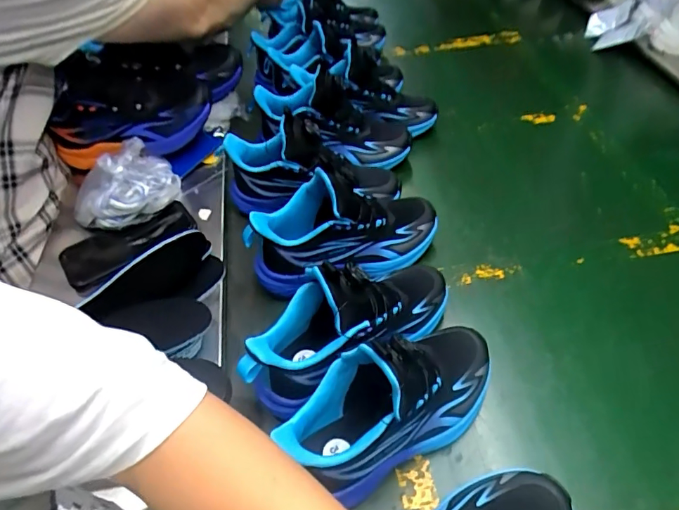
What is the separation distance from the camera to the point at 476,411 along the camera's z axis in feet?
1.463

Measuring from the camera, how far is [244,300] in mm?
594

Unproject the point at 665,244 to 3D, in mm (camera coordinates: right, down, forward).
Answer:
(427, -14, 597)

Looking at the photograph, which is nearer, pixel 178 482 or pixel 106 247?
pixel 178 482

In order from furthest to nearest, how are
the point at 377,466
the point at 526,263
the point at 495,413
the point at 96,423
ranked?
1. the point at 526,263
2. the point at 495,413
3. the point at 377,466
4. the point at 96,423

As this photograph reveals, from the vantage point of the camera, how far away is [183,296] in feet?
1.682

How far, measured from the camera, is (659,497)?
396 millimetres

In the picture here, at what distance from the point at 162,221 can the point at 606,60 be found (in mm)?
962

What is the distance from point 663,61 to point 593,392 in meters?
0.816

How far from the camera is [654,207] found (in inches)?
25.45

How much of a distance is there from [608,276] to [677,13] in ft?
2.173

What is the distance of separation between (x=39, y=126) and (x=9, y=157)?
0.178 feet

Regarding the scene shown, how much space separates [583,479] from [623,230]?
35.0cm

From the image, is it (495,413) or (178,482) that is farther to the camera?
(495,413)

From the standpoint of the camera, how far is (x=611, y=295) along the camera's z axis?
1.797 feet

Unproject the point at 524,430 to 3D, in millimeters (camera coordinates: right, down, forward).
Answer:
(181, 171, 444)

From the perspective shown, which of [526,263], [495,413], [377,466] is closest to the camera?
[377,466]

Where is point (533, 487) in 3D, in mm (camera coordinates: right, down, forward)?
(157, 188, 366)

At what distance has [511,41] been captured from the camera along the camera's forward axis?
1073 millimetres

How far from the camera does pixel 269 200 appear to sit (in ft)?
2.120

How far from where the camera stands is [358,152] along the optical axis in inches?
27.52

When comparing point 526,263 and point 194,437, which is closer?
point 194,437

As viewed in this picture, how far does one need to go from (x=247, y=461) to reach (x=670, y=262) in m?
0.585
